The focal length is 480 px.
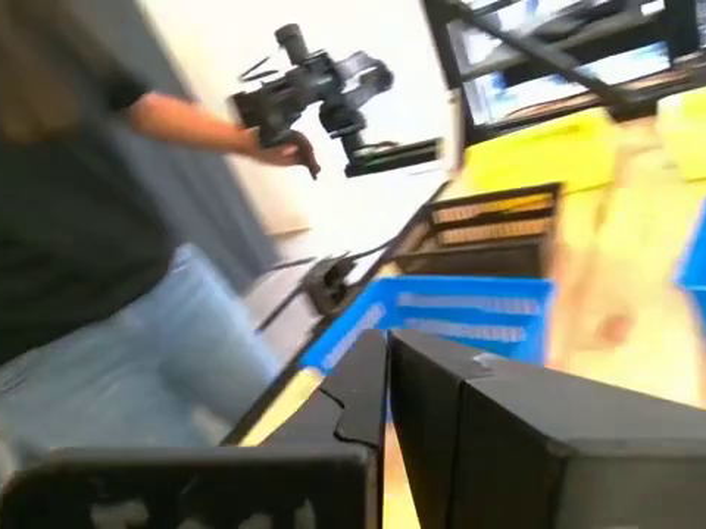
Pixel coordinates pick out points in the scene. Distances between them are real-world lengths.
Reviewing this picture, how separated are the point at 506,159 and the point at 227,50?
2.147 meters

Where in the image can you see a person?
[24,221]

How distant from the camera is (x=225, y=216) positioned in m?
2.714

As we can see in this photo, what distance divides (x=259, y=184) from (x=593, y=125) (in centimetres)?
252.6

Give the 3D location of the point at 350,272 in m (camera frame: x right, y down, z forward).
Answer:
(-0.003, 0.009, 0.527)

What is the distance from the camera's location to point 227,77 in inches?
95.92

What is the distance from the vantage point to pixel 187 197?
252.5 cm

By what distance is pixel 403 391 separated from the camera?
86 millimetres

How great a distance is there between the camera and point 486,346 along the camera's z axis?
36.7 centimetres

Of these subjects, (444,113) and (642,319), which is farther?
(444,113)

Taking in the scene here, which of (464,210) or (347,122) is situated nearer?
(464,210)

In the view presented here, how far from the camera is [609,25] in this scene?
3.037 feet

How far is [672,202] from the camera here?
44.4cm

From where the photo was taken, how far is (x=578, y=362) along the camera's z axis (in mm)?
326

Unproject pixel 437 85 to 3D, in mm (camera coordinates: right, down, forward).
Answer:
(131, -279, 749)

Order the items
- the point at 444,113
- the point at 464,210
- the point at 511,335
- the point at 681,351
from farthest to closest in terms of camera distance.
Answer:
1. the point at 444,113
2. the point at 464,210
3. the point at 511,335
4. the point at 681,351

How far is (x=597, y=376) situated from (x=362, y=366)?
0.280 m

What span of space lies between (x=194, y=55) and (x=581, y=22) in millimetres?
2008
